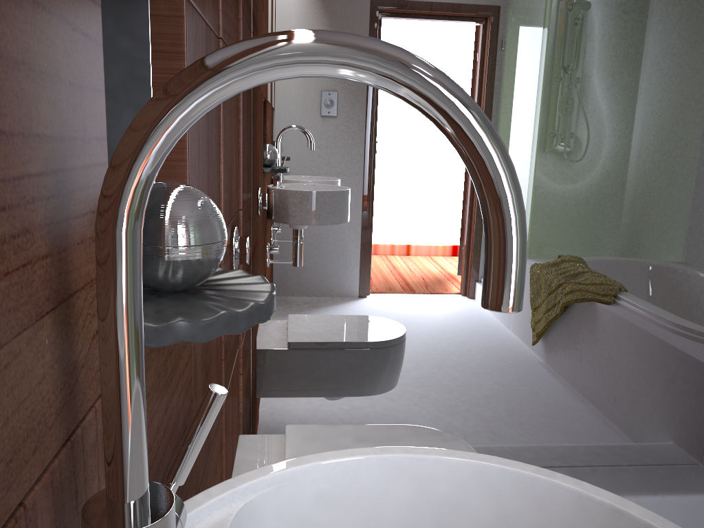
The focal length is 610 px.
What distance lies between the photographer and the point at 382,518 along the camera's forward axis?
1.69 feet

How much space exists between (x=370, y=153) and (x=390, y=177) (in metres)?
0.08

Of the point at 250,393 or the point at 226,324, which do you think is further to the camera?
the point at 250,393

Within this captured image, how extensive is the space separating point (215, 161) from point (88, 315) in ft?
2.07

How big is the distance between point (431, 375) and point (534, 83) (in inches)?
34.5

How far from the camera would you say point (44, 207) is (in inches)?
11.8

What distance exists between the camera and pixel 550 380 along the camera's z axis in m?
1.85

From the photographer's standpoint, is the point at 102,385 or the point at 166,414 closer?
the point at 102,385

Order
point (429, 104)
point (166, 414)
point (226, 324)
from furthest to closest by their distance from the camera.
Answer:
point (166, 414)
point (226, 324)
point (429, 104)

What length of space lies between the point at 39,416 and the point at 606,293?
1.76 m

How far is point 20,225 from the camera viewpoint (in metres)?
0.27

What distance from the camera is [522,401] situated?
185cm

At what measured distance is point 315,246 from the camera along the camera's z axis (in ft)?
5.56

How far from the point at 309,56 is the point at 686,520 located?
2047 millimetres

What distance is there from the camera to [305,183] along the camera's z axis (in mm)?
1656

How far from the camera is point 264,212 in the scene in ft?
5.45

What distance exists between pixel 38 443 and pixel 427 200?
4.83ft

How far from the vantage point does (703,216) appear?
70.3 inches

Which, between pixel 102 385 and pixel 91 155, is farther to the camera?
pixel 91 155

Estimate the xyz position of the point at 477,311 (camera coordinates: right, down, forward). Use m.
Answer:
(0.37, 0.14, 1.78)

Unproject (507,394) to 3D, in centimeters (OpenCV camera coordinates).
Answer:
(47, 40, 184)

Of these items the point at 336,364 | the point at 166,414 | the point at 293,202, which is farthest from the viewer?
the point at 336,364

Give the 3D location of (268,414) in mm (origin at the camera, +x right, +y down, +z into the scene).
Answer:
(-245, 442, 1785)
